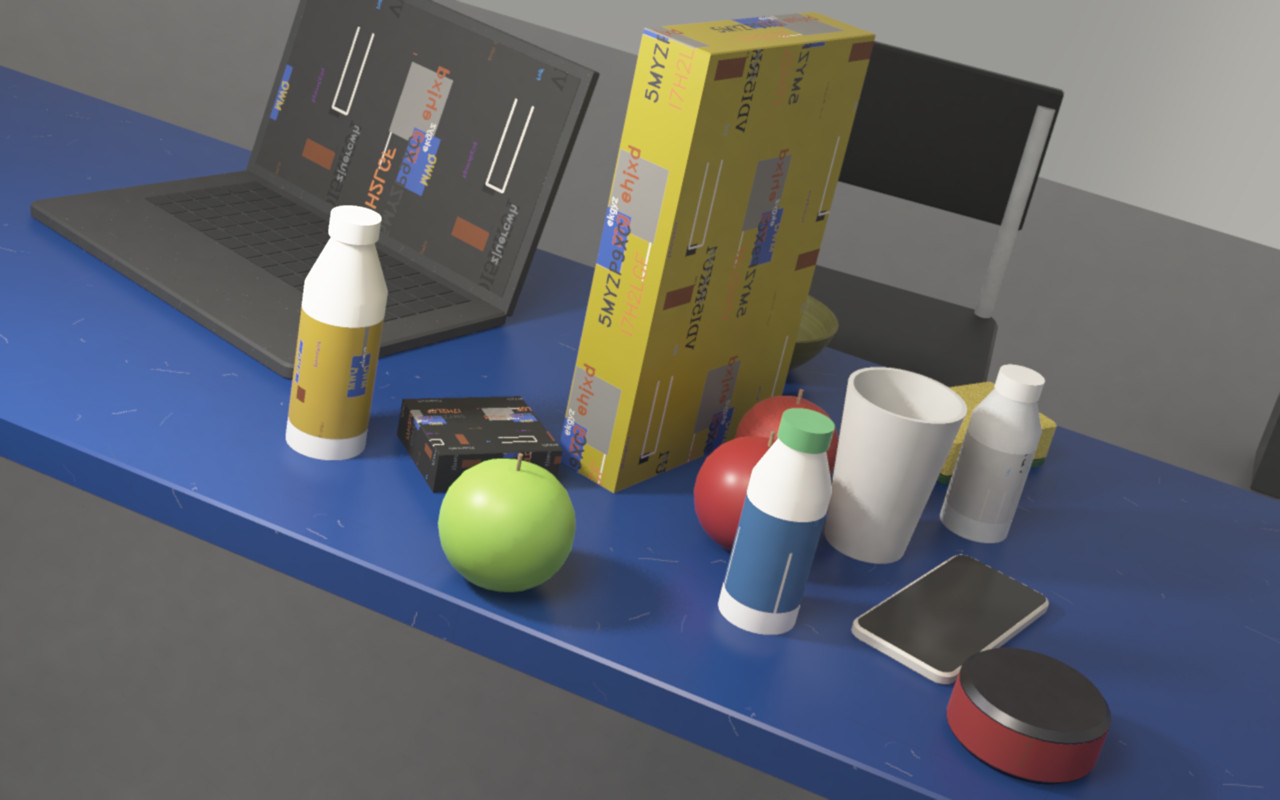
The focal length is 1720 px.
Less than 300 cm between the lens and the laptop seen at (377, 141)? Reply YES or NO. YES
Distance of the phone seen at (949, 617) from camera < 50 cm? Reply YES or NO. NO
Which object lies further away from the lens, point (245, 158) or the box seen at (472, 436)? Point (245, 158)
